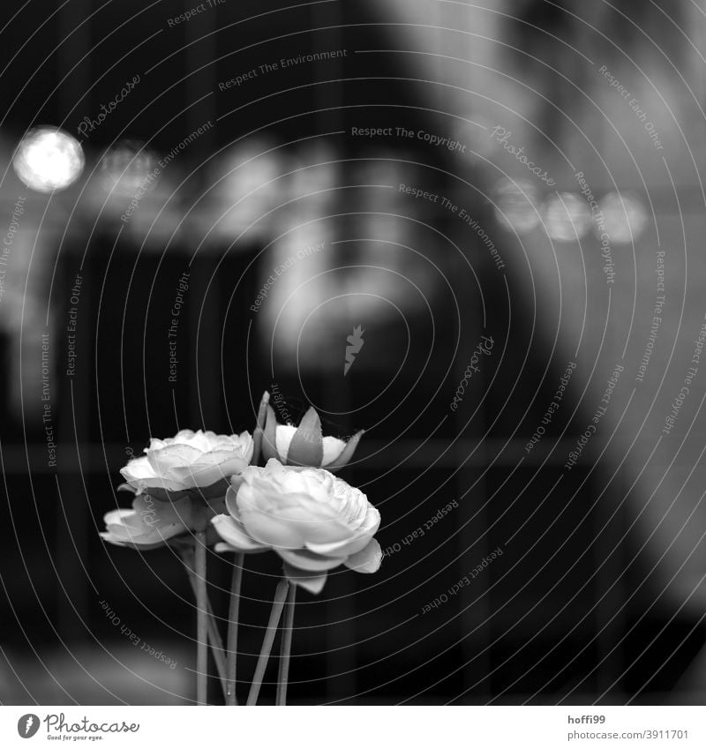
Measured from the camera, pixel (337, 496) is 18.2 inches away.
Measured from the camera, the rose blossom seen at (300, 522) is 18.0 inches away.
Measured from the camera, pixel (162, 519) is 19.2 inches away.
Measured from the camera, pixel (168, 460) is 18.7 inches away.
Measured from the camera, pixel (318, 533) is 18.1 inches away.
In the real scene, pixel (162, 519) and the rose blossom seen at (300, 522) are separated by 2.5 inches, point to point.
